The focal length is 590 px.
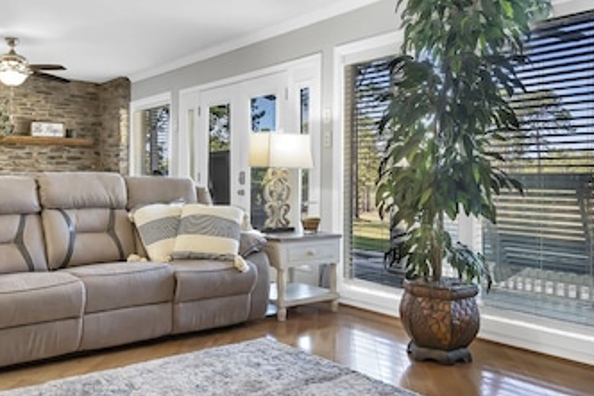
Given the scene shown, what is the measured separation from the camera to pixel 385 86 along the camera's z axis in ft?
14.6

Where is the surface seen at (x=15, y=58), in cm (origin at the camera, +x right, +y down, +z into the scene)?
(-277, -137, 549)

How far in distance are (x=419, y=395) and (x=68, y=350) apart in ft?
6.26

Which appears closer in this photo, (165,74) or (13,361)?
(13,361)

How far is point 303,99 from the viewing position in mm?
5177

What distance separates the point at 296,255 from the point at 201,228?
0.74m

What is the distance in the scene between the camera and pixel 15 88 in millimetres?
7883

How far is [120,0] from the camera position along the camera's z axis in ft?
15.0

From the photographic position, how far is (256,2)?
4665mm

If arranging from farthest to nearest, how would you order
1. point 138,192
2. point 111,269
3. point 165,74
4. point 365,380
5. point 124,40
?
point 165,74 > point 124,40 > point 138,192 > point 111,269 > point 365,380

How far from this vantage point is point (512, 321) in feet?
12.4

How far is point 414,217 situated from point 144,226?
1.85 meters

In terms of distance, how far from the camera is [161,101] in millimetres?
7371

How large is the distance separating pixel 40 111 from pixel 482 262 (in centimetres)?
684

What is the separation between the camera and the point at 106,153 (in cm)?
855

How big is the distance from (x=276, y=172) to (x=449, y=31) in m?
2.49

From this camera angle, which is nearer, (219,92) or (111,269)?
(111,269)

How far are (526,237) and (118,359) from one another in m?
2.52

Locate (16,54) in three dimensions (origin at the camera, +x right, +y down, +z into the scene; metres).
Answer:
(-2.91, -1.48, 5.81)

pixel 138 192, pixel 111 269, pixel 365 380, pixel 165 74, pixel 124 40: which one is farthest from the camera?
pixel 165 74

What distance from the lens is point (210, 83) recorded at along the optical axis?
21.0 ft

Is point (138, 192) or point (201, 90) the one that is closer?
point (138, 192)

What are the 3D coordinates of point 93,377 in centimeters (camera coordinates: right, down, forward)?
(-104, 90, 305)
